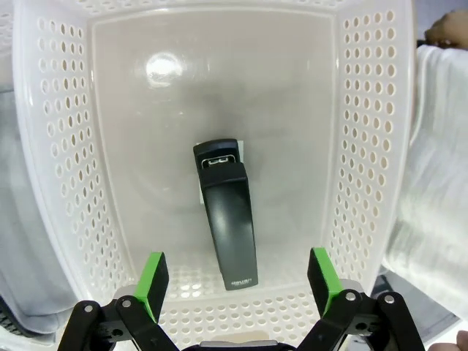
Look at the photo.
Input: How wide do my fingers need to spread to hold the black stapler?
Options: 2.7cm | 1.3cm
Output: 2.7cm
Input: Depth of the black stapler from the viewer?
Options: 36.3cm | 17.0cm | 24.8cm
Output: 17.0cm
